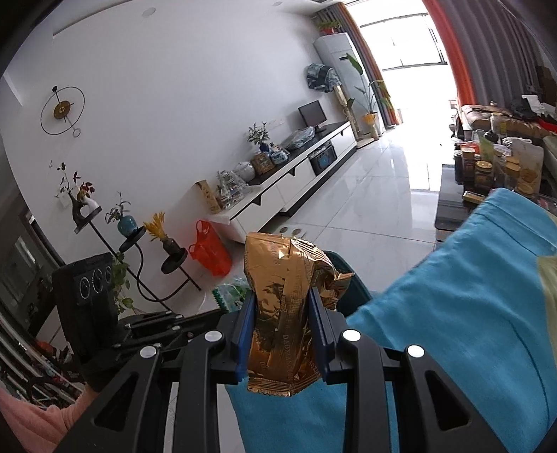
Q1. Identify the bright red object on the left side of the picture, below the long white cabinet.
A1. It is a red bag.

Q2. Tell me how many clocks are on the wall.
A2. There is one clock on the wall.

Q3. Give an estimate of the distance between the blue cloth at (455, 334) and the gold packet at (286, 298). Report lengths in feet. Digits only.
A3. 0.5

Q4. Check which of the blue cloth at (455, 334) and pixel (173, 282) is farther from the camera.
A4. pixel (173, 282)

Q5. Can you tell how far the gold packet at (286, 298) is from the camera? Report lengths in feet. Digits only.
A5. 0.4

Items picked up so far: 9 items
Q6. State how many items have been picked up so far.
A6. So far, 9 items have been picked up.

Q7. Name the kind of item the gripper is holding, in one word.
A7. Wrapper

